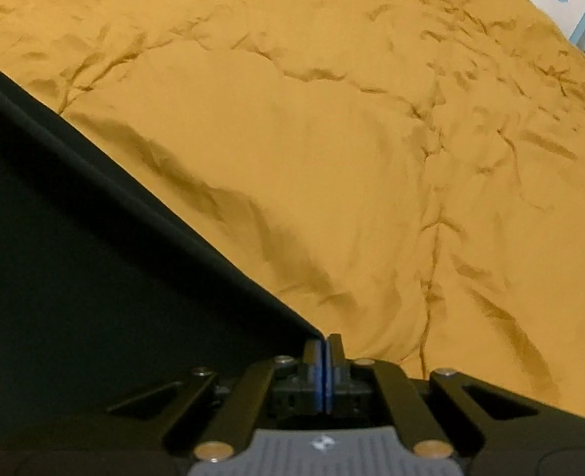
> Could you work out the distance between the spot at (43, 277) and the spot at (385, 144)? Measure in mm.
276 millimeters
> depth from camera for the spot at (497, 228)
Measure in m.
0.288 meters
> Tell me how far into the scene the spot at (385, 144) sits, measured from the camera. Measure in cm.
30.8 centimeters
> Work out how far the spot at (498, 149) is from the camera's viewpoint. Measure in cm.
38.9 centimeters
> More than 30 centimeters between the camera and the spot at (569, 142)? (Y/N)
Y
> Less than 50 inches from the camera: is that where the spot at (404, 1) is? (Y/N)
Y
